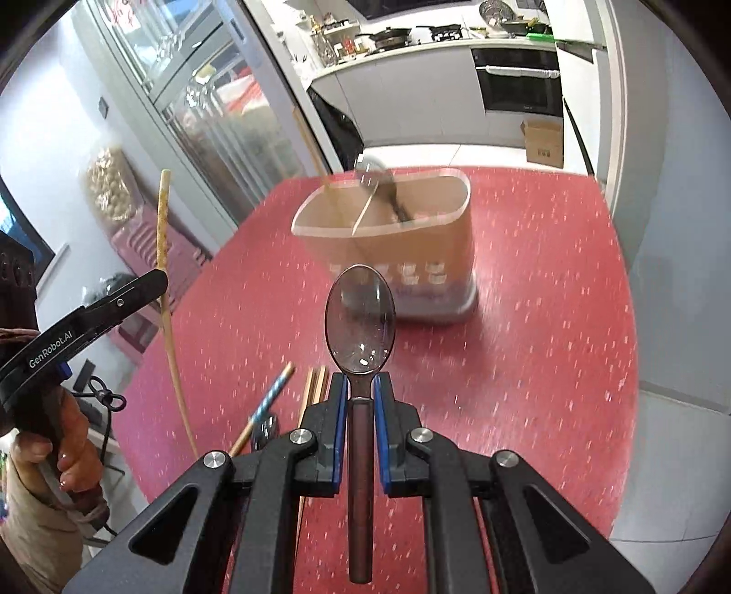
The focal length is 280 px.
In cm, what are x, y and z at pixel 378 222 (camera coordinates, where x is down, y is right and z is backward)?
(-8.1, 1.9, -24.8)

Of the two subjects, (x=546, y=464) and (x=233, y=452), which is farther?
(x=233, y=452)

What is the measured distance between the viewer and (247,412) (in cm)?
30.3

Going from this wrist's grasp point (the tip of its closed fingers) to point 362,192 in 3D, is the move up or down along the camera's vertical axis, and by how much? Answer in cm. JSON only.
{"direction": "up", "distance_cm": 15.4}

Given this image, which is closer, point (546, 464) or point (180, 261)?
point (546, 464)

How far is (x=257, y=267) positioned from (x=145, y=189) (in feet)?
4.14

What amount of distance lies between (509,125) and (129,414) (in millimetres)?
2170

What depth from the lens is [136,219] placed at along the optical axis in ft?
3.49

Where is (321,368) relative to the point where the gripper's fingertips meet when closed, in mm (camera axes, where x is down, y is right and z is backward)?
(25, -40, -170)

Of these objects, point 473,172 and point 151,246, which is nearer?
point 473,172

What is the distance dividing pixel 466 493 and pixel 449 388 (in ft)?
0.65

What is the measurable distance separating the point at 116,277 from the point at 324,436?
165.9 centimetres

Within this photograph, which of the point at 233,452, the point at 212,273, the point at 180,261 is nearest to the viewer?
the point at 233,452

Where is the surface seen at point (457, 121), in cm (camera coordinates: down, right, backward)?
(-127.6, 66.7, -149.4)

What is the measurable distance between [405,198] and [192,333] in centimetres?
41.9

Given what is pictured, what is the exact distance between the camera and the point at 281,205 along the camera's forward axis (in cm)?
60.7

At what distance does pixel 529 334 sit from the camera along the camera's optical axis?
238 mm

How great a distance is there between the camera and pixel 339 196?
0.27 metres

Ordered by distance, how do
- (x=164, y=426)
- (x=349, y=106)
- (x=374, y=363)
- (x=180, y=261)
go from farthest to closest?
(x=349, y=106)
(x=180, y=261)
(x=164, y=426)
(x=374, y=363)

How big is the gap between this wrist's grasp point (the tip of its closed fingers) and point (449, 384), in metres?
0.14

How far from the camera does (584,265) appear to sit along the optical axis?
9.84 inches

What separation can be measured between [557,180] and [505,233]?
0.19 m

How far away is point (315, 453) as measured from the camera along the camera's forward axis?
7.4cm

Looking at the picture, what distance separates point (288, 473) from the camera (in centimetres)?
6.3

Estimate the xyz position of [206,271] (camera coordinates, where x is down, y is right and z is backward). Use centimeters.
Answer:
(-8.9, -33.5, -55.8)

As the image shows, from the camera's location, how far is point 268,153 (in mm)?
765

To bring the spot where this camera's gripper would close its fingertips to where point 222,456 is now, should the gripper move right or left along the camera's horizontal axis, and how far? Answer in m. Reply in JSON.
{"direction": "left", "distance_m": 0.039}
